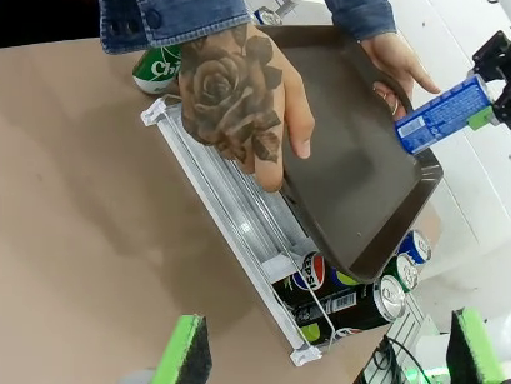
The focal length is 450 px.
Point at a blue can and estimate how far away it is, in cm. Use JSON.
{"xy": [455, 110], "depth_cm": 51.4}
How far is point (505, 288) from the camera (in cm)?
180.8
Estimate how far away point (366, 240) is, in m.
0.520
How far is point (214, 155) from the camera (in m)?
0.601
